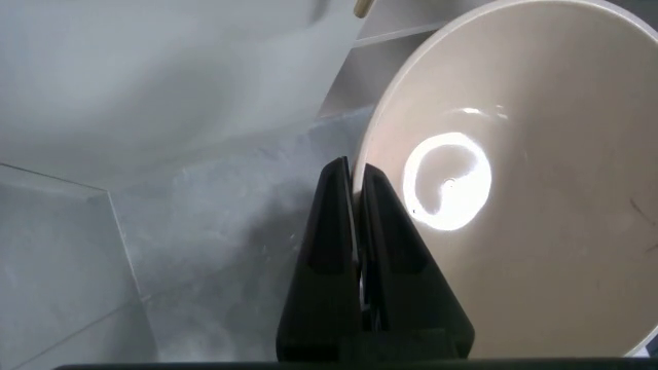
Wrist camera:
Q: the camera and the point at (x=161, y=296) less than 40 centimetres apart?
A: no
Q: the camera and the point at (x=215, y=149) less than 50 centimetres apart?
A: no
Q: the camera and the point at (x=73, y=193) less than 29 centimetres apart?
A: no
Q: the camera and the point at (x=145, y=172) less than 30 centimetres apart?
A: no
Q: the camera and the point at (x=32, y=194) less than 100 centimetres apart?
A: yes
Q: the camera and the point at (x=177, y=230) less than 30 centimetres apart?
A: no
